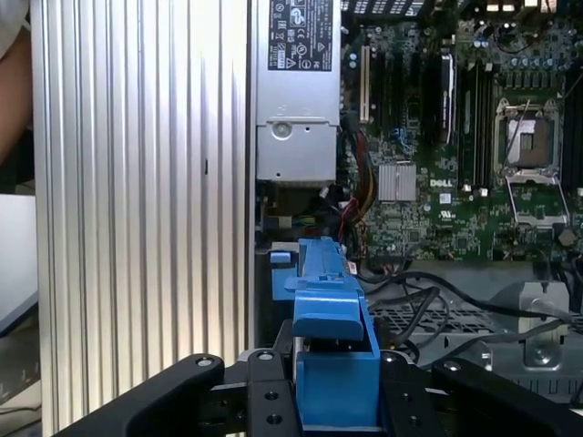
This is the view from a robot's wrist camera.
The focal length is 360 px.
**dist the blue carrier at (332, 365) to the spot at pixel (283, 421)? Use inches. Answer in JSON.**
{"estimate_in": 1.0}

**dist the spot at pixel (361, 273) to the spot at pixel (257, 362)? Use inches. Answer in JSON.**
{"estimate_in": 13.5}

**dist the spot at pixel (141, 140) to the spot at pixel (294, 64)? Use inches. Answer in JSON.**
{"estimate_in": 10.0}

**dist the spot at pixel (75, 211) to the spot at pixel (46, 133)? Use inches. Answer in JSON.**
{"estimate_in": 4.2}

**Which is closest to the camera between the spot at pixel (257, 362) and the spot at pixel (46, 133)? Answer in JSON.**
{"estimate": "spot at pixel (257, 362)"}

